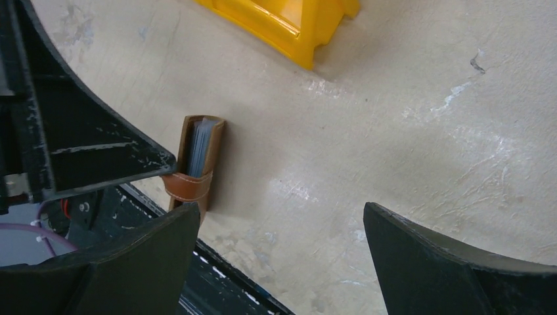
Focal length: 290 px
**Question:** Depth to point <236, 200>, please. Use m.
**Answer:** 0.292

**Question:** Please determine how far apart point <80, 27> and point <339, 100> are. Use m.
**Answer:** 0.385

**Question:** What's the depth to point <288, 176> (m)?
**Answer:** 0.264

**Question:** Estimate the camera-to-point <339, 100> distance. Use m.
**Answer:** 0.238

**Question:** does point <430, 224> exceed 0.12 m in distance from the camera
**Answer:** Yes

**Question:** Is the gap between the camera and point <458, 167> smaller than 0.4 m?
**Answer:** Yes

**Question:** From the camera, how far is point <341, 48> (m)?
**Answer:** 0.234

